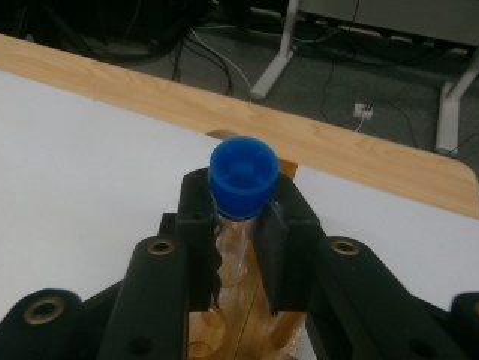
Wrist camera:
How much jaw opening does the blue cap require?

1.6 cm

